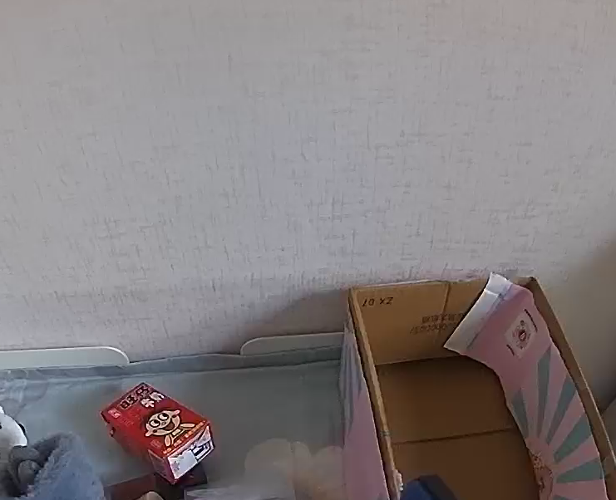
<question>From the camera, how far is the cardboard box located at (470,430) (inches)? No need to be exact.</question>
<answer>16 in</answer>
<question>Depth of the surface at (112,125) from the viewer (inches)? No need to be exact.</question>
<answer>11 in</answer>
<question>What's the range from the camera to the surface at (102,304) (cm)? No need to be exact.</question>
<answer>38 cm</answer>
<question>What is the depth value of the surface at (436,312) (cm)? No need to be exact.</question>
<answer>41 cm</answer>
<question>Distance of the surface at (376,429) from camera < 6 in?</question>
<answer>no</answer>
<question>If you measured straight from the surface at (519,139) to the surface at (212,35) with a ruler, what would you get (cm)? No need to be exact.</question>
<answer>21 cm</answer>
